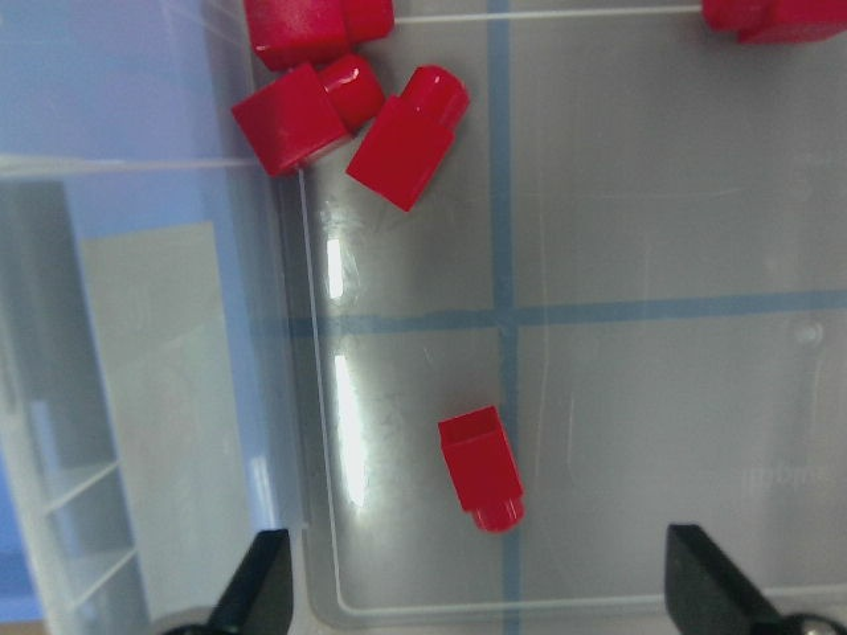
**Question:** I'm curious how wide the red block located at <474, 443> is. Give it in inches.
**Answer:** 1.2 inches

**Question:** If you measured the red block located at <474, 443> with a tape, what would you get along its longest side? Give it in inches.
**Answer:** 2.3 inches

